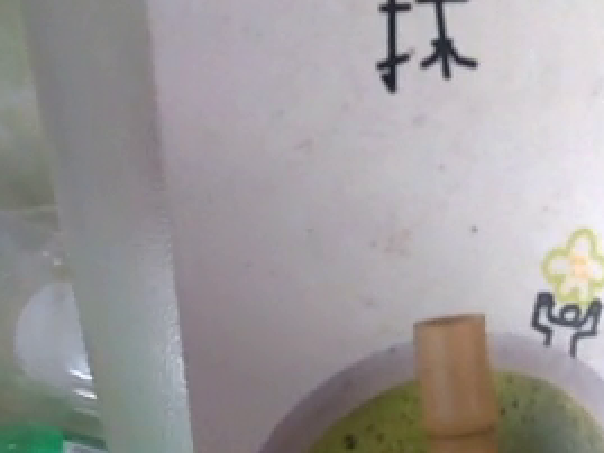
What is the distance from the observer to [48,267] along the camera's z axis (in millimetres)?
228

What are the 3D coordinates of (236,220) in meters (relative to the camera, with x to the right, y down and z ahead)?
(-0.004, 0.000, 0.058)

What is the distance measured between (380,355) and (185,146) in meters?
0.019

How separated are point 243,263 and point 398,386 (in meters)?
0.013

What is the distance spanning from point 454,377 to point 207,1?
29 mm

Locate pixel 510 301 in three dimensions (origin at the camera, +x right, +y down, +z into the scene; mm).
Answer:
(14, 5, 59)

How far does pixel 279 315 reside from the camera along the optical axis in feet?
0.192

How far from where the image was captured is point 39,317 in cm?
22.2

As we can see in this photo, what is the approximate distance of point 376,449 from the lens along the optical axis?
0.059 meters

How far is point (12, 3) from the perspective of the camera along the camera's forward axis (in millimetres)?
297

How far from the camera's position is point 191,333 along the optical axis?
58 millimetres

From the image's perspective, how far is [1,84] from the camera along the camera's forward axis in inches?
11.30

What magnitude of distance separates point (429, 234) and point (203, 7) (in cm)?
2.0

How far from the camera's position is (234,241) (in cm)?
5.8

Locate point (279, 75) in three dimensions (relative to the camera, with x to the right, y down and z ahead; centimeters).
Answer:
(-0.1, -1.0, 5.7)

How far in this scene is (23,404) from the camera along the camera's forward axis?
0.874 feet
